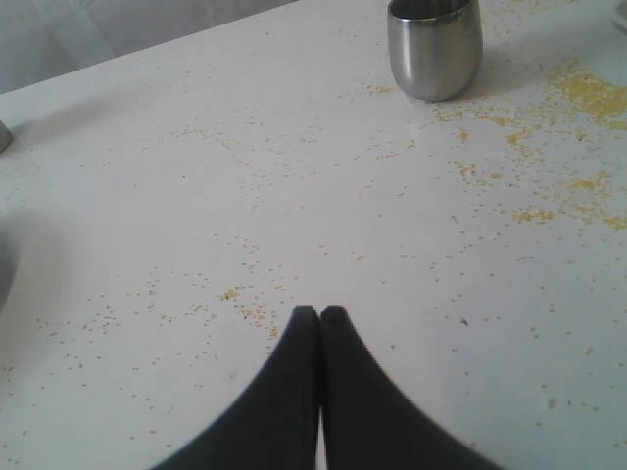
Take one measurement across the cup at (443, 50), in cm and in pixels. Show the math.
Real size ~ 7.2 cm
Edges: (389, 50), (482, 50)
Size in the image = 482 - 389 = 93 px
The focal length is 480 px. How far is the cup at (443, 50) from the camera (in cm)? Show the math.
Depth = focal length * real size / size in the image = 480 * 7.2 / 93 = 37.2 cm
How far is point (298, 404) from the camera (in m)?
0.07
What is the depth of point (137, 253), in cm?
36.1
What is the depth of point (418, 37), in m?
0.36
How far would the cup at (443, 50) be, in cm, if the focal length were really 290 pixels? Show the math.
Depth = focal length * real size / size in the image = 290 * 7.2 / 93 = 22.5 cm
